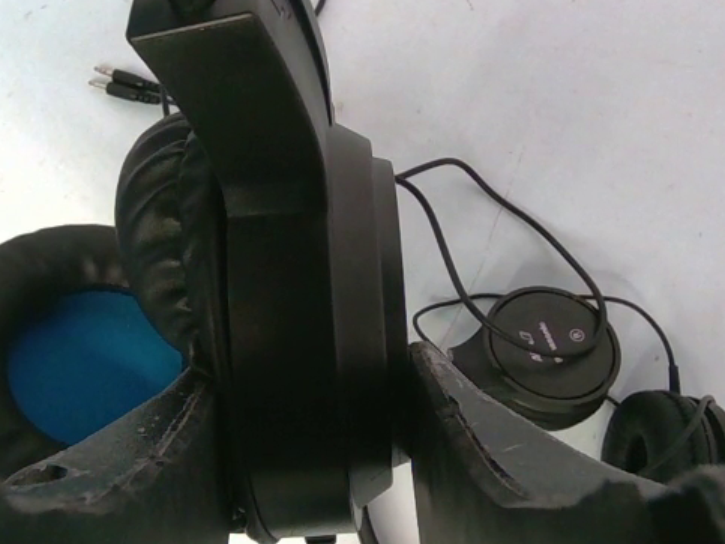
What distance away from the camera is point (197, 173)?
0.112 meters

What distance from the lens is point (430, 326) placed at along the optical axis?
360 millimetres

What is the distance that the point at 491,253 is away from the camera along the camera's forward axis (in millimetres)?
371

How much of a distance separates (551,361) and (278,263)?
23.5 cm

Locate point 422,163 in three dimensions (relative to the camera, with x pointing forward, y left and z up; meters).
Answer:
(0.383, -0.034, 0.064)

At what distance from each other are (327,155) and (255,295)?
0.088 feet

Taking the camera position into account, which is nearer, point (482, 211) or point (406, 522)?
point (406, 522)

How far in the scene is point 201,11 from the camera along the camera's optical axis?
0.089m

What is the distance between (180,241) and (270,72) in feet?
0.118

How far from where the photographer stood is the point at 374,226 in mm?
116

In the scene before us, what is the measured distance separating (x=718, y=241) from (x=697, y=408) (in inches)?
4.82

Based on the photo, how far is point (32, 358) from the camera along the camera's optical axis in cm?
18.2

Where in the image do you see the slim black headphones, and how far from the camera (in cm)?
(548, 344), 31.9 cm

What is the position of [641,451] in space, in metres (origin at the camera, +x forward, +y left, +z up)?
(0.311, -0.131, -0.085)

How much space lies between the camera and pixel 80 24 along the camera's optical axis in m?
0.399

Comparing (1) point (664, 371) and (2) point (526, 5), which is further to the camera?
(2) point (526, 5)

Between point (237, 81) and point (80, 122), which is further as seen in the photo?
point (80, 122)

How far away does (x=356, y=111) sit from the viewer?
0.390 m
